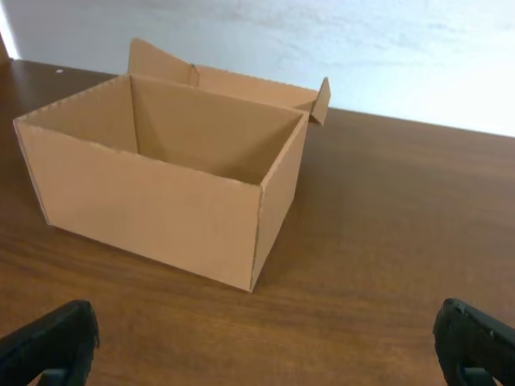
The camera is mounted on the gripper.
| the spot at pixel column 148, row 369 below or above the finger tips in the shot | below |
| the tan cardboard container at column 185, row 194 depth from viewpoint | 234 mm |
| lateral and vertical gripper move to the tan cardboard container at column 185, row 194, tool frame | 56 mm to the left, 31 mm down |
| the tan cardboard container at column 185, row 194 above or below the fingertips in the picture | above |
